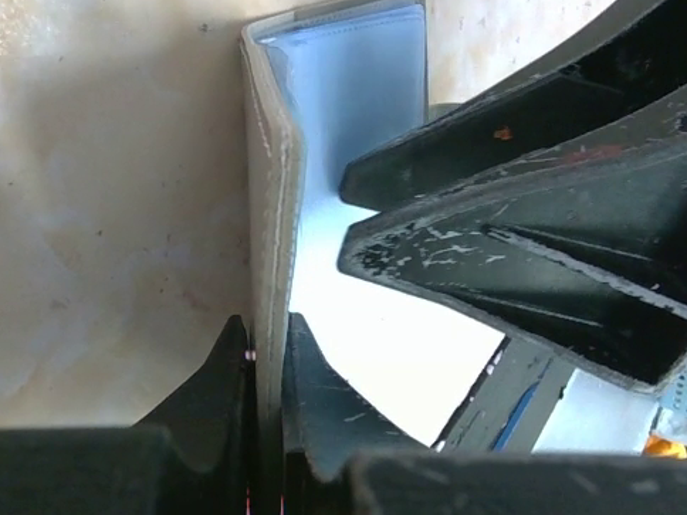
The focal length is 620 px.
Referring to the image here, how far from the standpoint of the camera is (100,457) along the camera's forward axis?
33 mm

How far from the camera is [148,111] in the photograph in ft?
0.417

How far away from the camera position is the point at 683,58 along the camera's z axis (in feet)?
0.528

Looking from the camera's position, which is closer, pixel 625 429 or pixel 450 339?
pixel 450 339

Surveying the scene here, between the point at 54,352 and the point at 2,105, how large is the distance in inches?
2.01

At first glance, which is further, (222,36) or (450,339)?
(450,339)

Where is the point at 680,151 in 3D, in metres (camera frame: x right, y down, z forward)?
(0.062, -0.020, 0.122)

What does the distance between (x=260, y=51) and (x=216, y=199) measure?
37 millimetres

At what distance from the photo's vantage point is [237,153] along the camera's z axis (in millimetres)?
152

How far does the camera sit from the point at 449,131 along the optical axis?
0.169 m

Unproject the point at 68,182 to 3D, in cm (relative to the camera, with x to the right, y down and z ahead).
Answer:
(-5.4, -1.5, 11.6)

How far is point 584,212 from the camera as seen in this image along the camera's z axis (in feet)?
0.462

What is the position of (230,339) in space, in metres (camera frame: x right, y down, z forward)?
(-0.022, 0.016, 0.119)

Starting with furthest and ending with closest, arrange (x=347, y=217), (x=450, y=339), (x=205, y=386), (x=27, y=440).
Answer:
(x=450, y=339)
(x=347, y=217)
(x=205, y=386)
(x=27, y=440)

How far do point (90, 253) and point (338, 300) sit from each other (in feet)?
0.322

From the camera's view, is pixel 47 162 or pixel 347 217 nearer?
pixel 47 162

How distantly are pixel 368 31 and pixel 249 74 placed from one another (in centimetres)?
5.8

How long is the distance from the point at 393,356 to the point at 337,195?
3.54 inches

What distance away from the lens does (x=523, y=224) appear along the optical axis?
14.4 cm

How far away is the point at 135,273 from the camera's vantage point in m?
0.134

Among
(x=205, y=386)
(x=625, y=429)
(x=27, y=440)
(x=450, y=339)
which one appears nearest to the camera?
(x=27, y=440)

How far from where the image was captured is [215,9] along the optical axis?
0.444 ft

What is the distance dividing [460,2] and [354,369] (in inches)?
5.44
